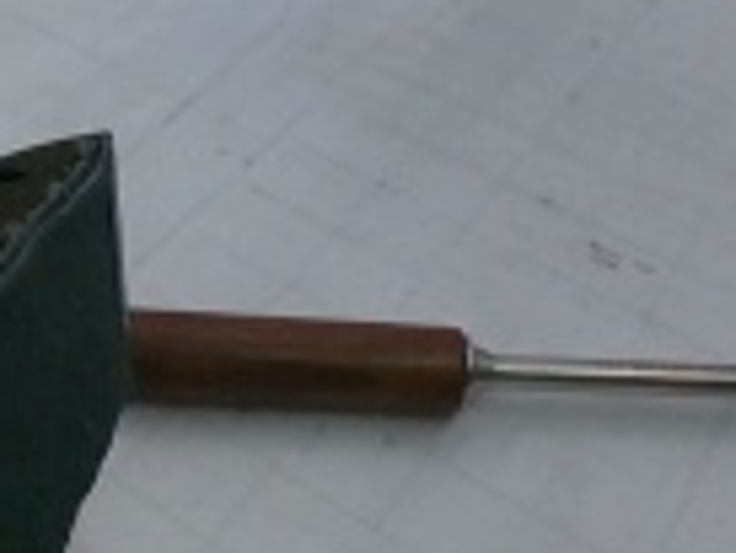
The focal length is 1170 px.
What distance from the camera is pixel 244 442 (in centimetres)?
23.3

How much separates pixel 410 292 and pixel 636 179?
2.84 inches

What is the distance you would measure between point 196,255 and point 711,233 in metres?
0.124

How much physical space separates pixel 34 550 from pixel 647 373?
0.180m

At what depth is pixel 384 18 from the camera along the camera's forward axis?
32.9 centimetres

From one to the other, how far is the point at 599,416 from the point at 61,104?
0.152 m

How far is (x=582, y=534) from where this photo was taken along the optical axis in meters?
0.226

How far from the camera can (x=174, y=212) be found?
272mm

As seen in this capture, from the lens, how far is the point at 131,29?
12.42 inches

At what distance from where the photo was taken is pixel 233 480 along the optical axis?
227mm

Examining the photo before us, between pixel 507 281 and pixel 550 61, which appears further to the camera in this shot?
pixel 550 61

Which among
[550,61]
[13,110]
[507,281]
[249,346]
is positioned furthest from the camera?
[550,61]

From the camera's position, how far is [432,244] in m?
0.272

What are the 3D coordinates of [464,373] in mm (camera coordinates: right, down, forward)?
(19, 18, 232)

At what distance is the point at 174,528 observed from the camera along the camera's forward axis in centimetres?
22.0

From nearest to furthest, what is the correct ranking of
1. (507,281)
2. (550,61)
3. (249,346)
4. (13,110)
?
(249,346), (507,281), (13,110), (550,61)

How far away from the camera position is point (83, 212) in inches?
3.53

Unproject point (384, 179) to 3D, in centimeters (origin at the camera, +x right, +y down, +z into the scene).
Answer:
(0.4, -2.4, 28.6)

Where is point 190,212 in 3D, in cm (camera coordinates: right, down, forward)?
(-4.1, -1.5, 27.3)

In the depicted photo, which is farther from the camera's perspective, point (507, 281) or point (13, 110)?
point (13, 110)

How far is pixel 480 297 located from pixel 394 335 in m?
0.036

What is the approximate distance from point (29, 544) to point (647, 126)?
0.834ft
